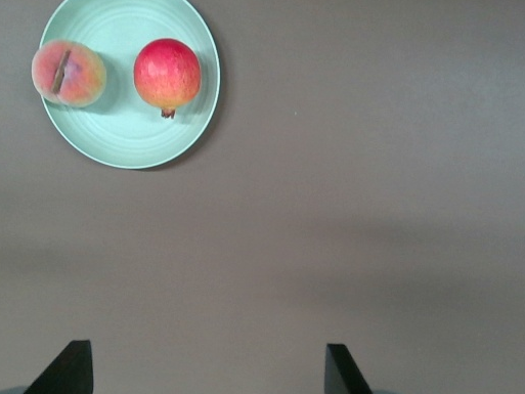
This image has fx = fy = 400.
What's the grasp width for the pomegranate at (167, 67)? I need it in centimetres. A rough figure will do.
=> 8
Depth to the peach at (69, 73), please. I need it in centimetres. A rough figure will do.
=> 45
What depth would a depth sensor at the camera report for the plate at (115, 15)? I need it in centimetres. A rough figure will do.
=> 49
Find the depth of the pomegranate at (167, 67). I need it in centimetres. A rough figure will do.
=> 44
